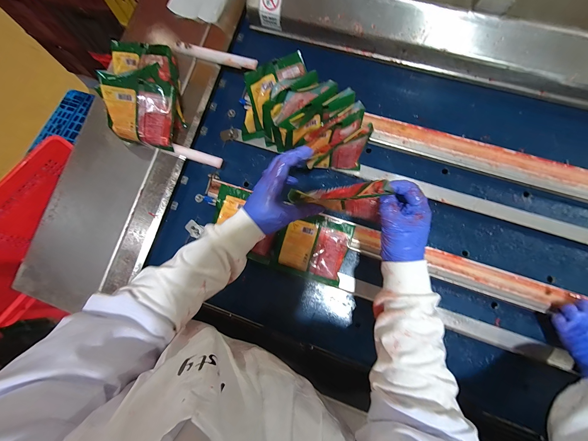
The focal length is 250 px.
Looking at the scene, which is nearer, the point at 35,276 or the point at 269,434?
the point at 269,434

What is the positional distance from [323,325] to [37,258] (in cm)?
65.4

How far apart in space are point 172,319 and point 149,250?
0.877 feet

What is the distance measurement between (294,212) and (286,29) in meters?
0.475

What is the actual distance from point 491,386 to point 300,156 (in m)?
0.612

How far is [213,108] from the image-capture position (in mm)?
602

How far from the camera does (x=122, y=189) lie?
1.850 feet

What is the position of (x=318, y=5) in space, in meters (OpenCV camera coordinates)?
(0.051, -0.449, 0.527)

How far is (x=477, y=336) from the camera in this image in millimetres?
485

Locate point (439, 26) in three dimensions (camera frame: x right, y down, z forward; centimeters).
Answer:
(28.7, -38.3, 49.7)

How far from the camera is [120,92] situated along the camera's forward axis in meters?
0.497

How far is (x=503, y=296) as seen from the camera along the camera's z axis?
1.568ft

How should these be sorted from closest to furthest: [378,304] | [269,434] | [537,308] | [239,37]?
1. [269,434]
2. [378,304]
3. [537,308]
4. [239,37]

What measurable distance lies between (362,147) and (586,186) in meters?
0.435

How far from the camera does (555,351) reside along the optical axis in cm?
48.8

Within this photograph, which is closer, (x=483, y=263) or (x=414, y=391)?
(x=414, y=391)

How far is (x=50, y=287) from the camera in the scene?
55.2 cm

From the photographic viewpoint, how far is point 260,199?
35.9 centimetres

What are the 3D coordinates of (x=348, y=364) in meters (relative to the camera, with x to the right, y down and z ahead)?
(0.111, 0.292, 0.512)

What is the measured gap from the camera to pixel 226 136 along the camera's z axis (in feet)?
1.892

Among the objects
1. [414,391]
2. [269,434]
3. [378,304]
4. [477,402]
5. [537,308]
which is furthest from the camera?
[477,402]

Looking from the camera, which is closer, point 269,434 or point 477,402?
point 269,434

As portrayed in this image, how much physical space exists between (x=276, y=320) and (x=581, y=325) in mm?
535
